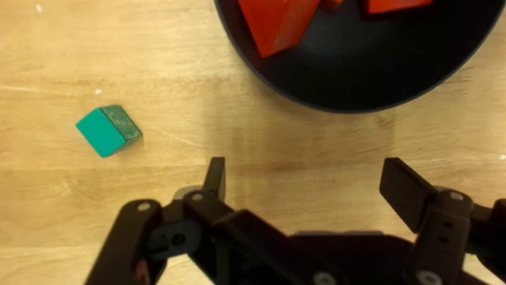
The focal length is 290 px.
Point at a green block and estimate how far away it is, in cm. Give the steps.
Location: (109, 131)
Edges: (93, 110), (123, 147)
Size in pixels = sqrt((123 - 93)^2 + (147 - 110)^2) = 48 px
True size: about 3.5 cm
Depth = focal length * true size / size in pixels = 290 * 3.5 / 48 = 21.1 cm
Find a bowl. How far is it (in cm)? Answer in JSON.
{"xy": [366, 61], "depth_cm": 21.9}
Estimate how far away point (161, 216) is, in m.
0.11
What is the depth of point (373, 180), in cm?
25.6
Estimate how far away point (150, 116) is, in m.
0.25
